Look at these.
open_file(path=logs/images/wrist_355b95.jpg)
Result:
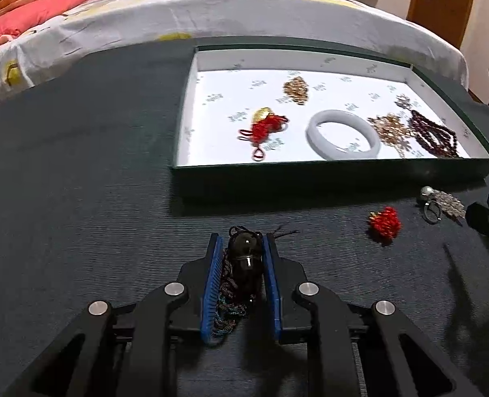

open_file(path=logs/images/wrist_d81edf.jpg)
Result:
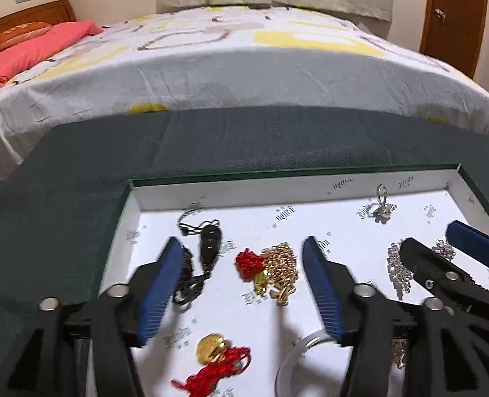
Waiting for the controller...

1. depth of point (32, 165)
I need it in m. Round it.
0.28 m.
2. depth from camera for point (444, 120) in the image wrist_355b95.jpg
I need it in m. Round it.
0.24 m.
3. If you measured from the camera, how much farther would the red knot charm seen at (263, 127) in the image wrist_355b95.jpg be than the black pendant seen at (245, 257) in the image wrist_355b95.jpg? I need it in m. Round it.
0.09 m.
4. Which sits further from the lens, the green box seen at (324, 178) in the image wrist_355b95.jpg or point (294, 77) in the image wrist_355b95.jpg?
Point (294, 77) in the image wrist_355b95.jpg.
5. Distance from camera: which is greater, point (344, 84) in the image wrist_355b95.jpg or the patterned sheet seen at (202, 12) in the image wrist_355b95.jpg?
The patterned sheet seen at (202, 12) in the image wrist_355b95.jpg.
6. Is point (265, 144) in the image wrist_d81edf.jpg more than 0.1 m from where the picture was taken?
Yes.
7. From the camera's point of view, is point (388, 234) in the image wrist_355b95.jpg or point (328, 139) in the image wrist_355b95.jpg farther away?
Point (328, 139) in the image wrist_355b95.jpg.
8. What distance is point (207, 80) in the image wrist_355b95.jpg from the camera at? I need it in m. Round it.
0.26 m.
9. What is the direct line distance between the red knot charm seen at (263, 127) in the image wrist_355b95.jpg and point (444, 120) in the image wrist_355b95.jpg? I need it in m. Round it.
0.26 m.
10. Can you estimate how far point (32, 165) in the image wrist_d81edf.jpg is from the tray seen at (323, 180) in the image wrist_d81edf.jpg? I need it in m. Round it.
0.40 m.
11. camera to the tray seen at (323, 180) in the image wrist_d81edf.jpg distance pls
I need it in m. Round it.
0.20 m.
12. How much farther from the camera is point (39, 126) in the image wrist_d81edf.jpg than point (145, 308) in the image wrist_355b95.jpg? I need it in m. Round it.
0.35 m.
